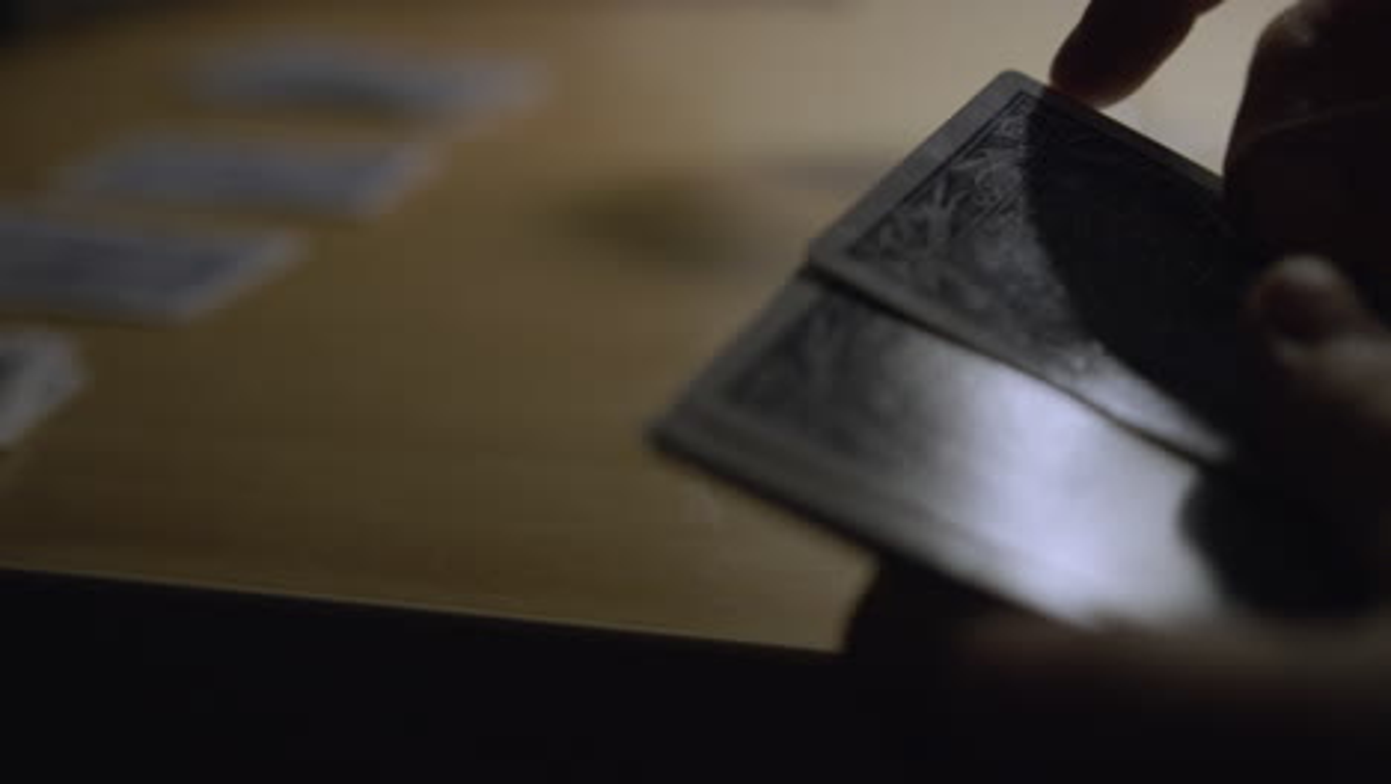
- the playing card located at (1023,384) distance from viewpoint: 22.4cm.
- viewer distance to the spot at pixel (203,639): 27.8cm.
- depth reading for the spot at pixel (164,616): 27.5cm.
- the spot at pixel (1020,663) depth (from camera): 19.3cm.
- straight-line distance the playing card located at (1023,384) to the spot at pixel (164,616): 13.2cm.
